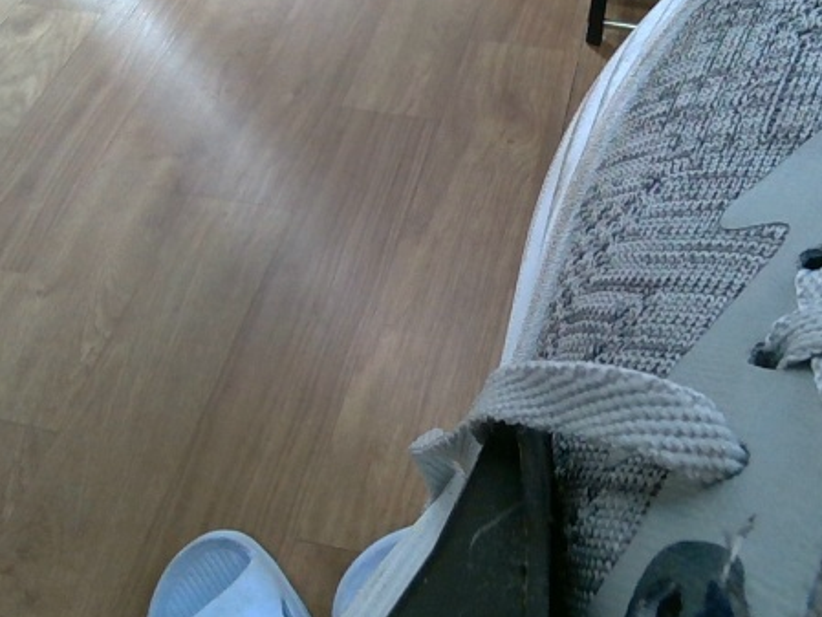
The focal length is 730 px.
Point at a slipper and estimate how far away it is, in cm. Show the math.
Location: (240, 584)
Edge pixels: (152, 599), (301, 599)
Apparent span = 301 - 152 = 149 px
Real span: about 10.2 cm
Distance from the camera = focal length * real span / apparent span = 730 * 10.2 / 149 = 50.0 cm
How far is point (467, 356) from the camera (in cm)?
60.5
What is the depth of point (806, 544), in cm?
6.0
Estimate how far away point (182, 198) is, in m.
0.697
